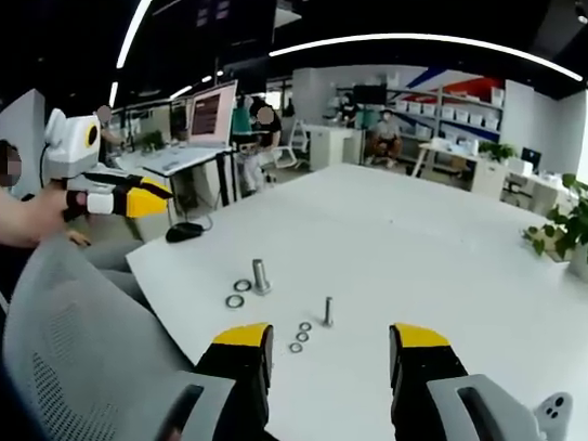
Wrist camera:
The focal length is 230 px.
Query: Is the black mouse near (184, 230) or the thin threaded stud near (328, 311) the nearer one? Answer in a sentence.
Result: Depth-wise, of the black mouse near (184, 230) and the thin threaded stud near (328, 311), the nearer is the thin threaded stud.
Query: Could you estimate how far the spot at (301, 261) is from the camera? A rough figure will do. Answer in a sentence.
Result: The distance from the camera to the spot at (301, 261) is 478 mm.
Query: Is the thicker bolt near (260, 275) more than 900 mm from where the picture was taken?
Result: No.
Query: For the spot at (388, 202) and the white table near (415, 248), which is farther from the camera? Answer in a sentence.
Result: Seen from the camera, of the spot at (388, 202) and the white table near (415, 248) the further one is the spot at (388, 202).
